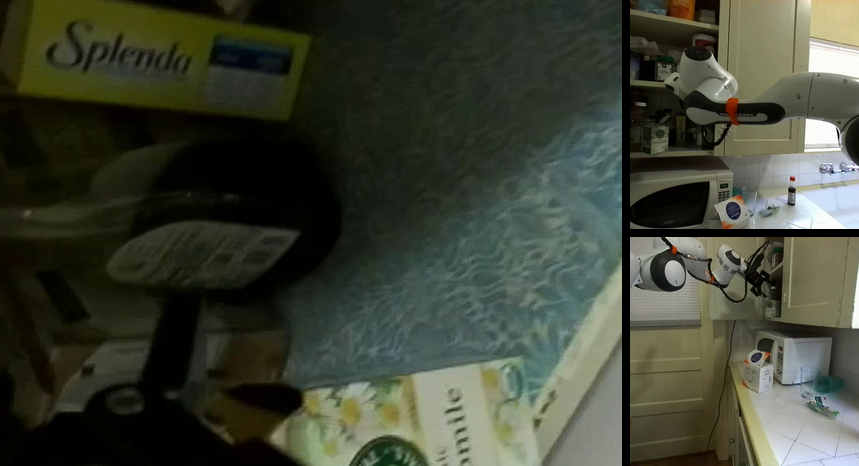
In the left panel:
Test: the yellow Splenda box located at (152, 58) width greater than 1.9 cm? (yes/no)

Yes

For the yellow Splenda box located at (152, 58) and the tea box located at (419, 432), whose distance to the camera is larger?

The yellow Splenda box

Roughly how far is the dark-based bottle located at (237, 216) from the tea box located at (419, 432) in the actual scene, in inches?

5 in

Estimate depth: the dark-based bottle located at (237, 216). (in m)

0.37 m

